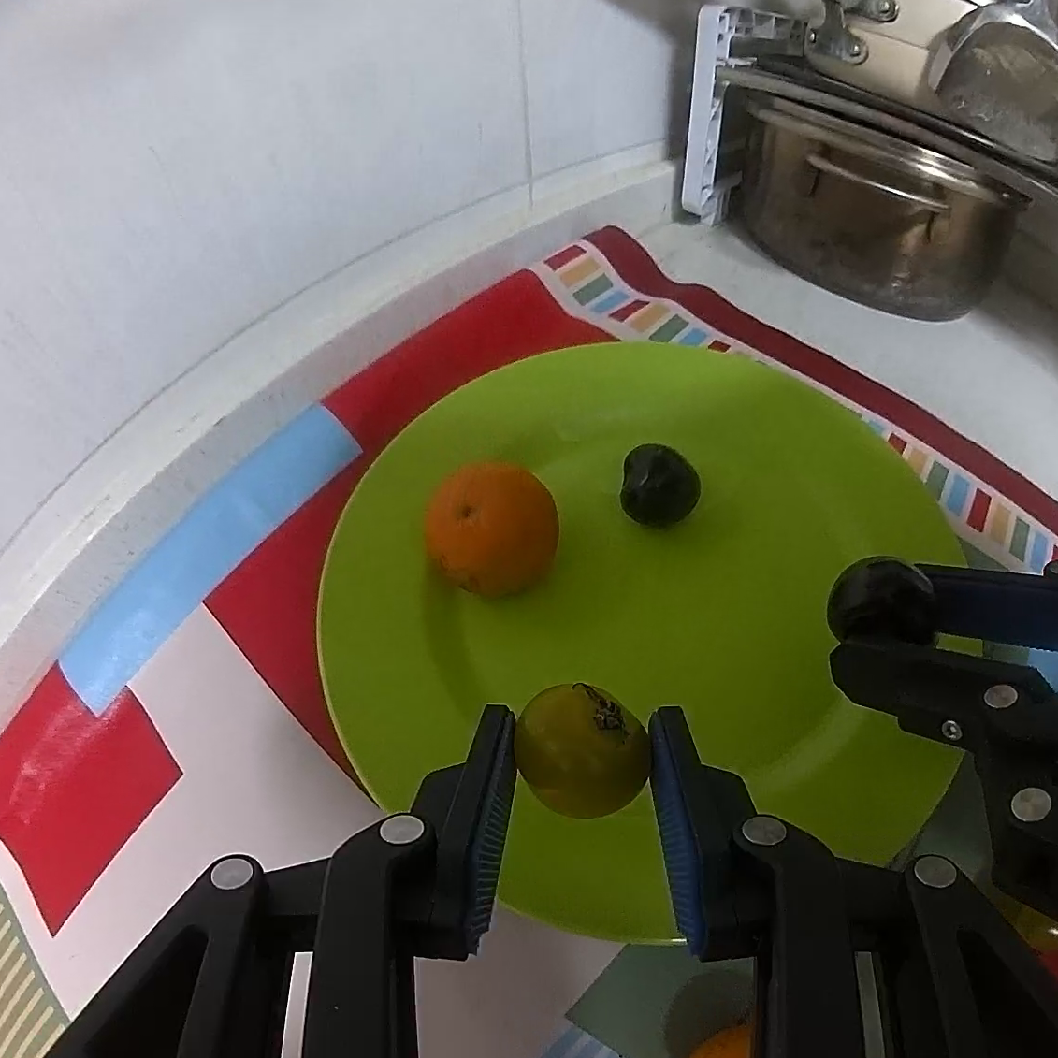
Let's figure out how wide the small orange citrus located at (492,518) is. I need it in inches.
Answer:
1.6 in
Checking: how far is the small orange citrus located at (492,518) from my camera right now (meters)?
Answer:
0.164 m
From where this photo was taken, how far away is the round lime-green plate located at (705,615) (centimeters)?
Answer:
18.4 cm
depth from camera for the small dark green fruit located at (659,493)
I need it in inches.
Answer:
7.3 in
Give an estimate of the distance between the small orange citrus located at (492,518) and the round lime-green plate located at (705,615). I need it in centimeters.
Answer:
7.5 cm
